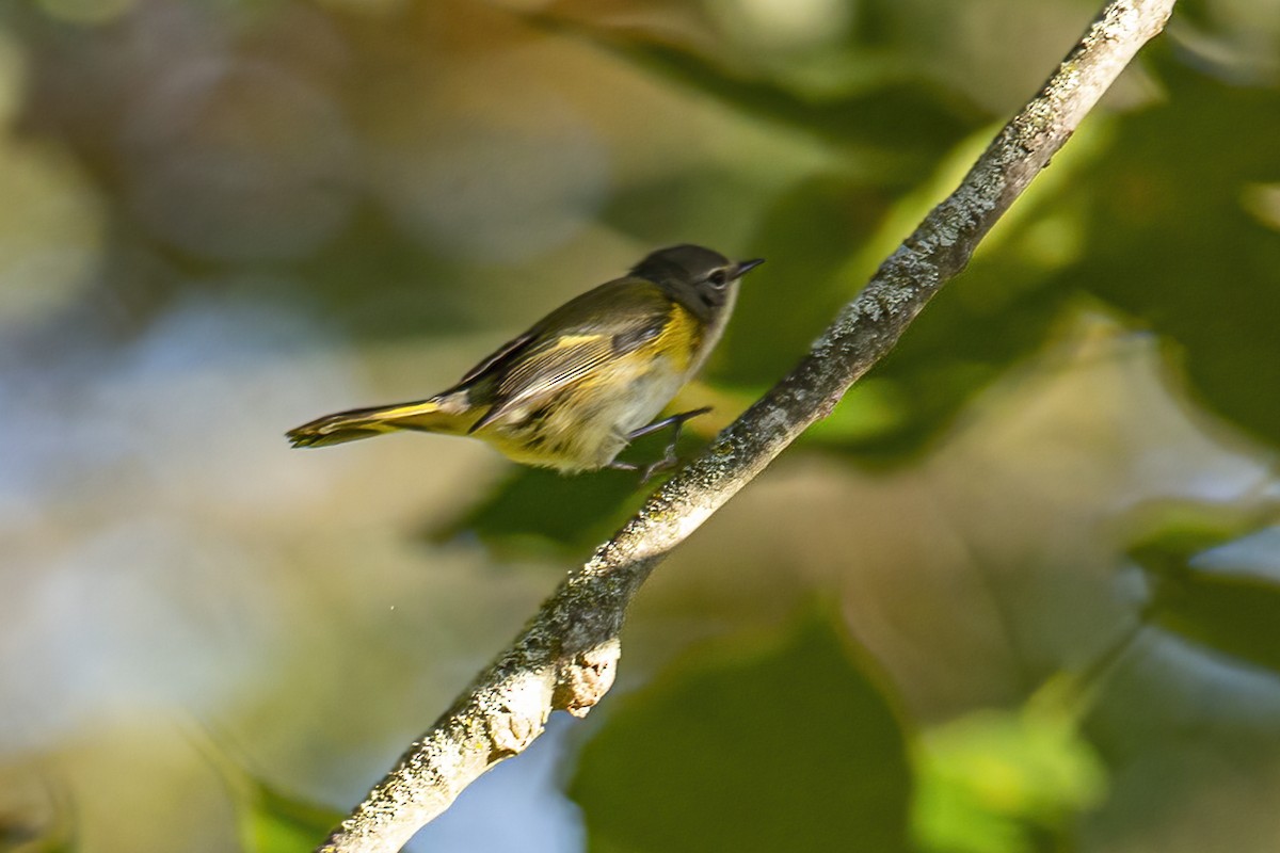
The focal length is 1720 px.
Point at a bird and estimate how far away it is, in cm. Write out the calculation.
Pixel: (577, 370)
Opposite edges: (297, 447), (762, 262)
Span in the image = sqrt((762 - 297)^2 + (447 - 262)^2) = 500 px
Real span ≈ 12.0 cm
Depth = focal length * real span / span in the image = 1720 * 12.0 / 500 = 41.3 cm
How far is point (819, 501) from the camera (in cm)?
49.3
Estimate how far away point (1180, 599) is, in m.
0.373
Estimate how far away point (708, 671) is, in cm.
34.0
